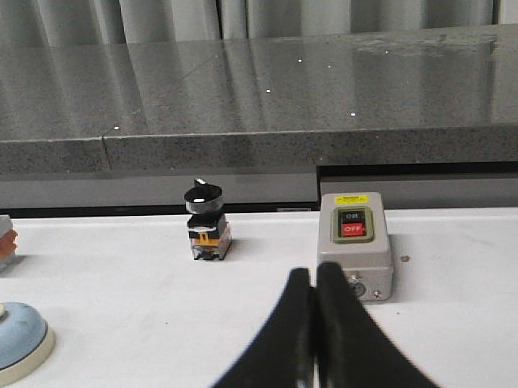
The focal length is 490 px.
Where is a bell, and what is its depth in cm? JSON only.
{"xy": [15, 341], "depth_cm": 34.3}
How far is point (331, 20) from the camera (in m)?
1.089
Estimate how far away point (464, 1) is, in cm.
105.3
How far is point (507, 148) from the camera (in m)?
0.483
